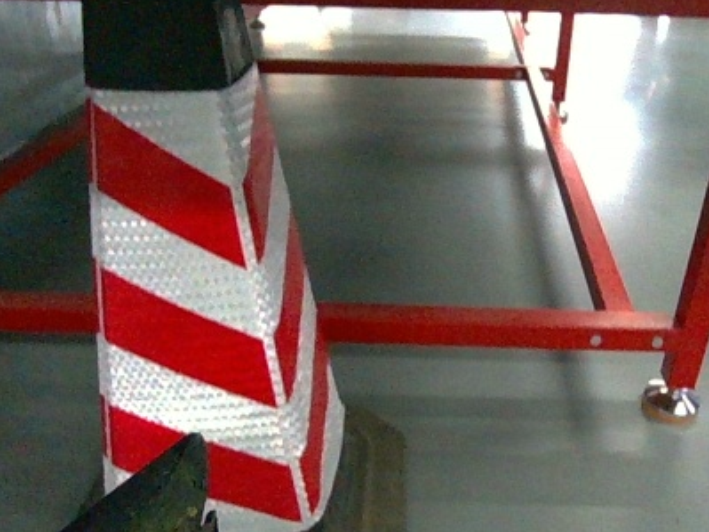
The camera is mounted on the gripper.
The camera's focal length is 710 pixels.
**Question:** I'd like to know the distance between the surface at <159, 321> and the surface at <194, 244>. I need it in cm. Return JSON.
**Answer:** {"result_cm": 7.4}

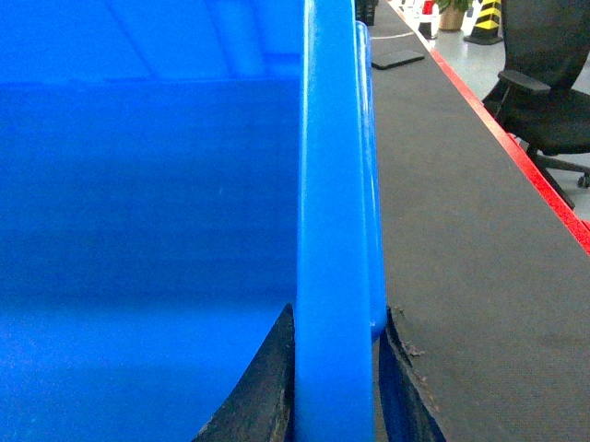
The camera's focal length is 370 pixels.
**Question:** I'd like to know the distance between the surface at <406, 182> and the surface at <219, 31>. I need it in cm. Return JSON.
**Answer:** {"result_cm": 46.1}

